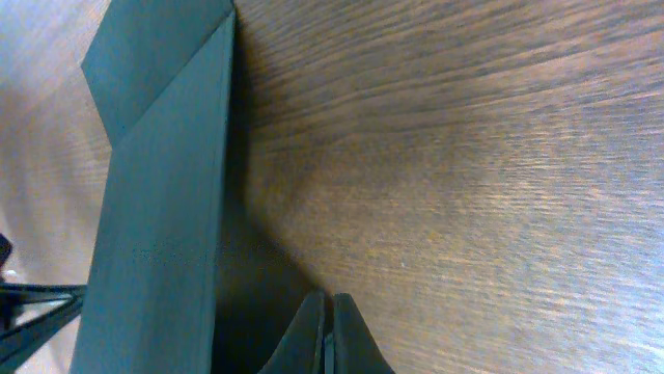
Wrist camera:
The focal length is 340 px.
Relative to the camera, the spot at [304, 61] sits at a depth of 6.1 inches.
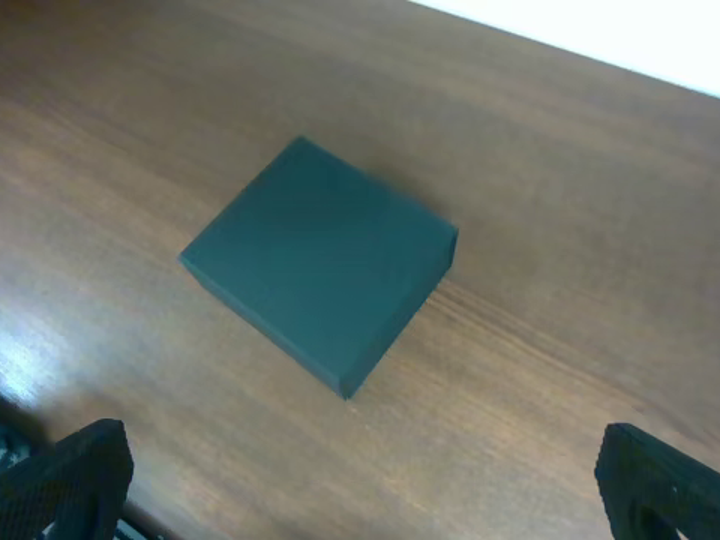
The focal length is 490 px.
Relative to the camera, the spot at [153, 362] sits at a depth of 20.4 inches.
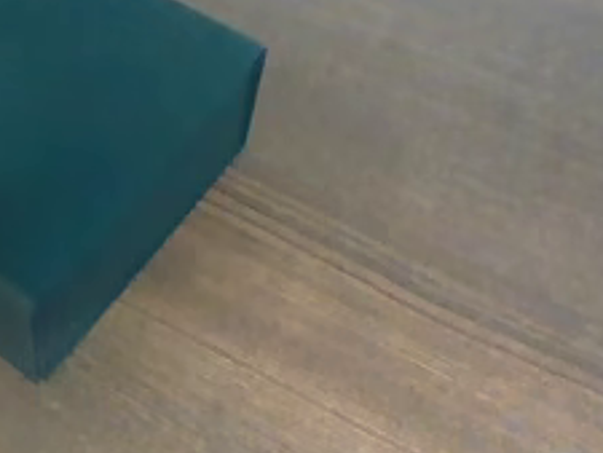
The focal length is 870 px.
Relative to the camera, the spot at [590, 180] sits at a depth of 21.4 inches.
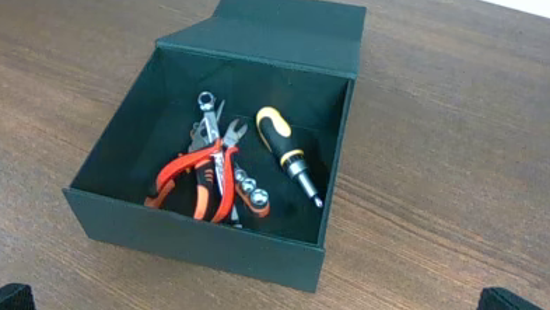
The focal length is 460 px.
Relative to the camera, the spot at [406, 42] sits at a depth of 23.4 inches.
